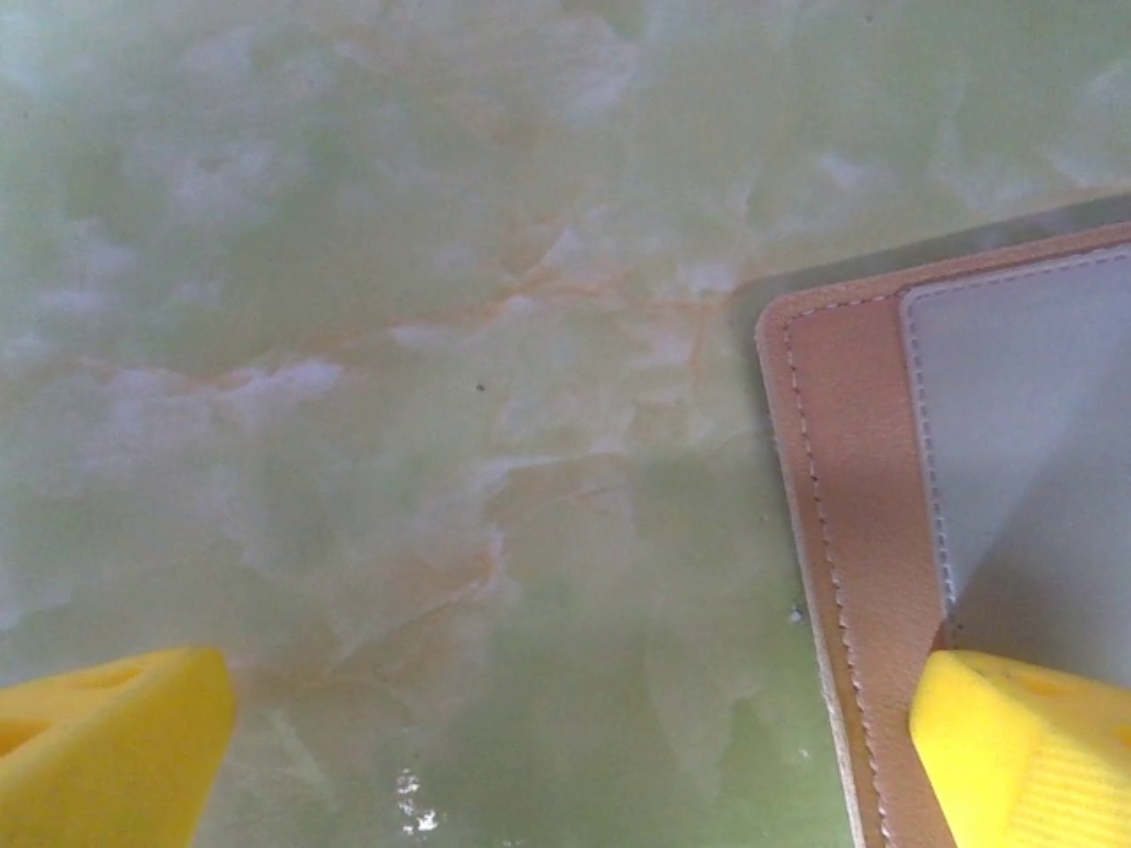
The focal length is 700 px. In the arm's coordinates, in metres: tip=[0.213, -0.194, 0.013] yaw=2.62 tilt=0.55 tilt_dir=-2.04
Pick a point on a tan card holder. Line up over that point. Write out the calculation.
Tan card holder: at (845, 384)
Spot straight below the gripper: (574, 635)
Gap right in the picture ≈ 0.035 m
Gap up in the picture ≈ 0.035 m
Picture right, in the arm's axes = (cos(yaw), sin(yaw)) = (cos(2.62), sin(2.62)) = (-0.867, 0.498)
Picture up, in the arm's axes = (-sin(yaw), cos(yaw)) = (-0.498, -0.867)
Move = gap right × picture right + gap up × picture up = 0.035 × (-0.867, 0.498) + 0.035 × (-0.498, -0.867) = (-0.048, -0.013) m
Target = tip + move = (0.213, -0.194) + (-0.048, -0.013) = (0.165, -0.207) m
Length of the move = √((-0.048)² + (-0.013)²) = 0.050 m
Lined up to begin with (within 0.02 m)? 0.050 ≥ 0.02, so no
